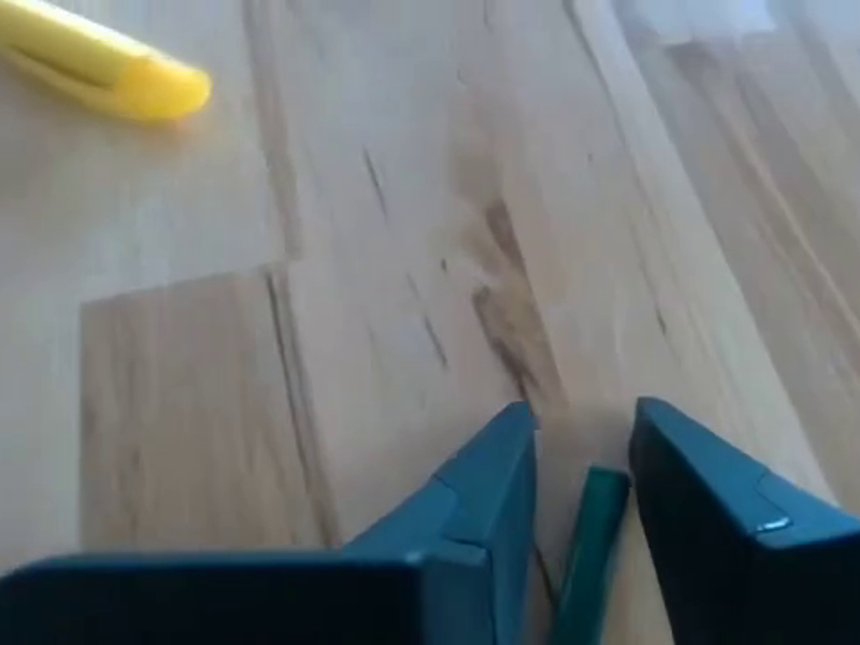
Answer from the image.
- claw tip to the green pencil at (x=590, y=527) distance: 2.7 cm
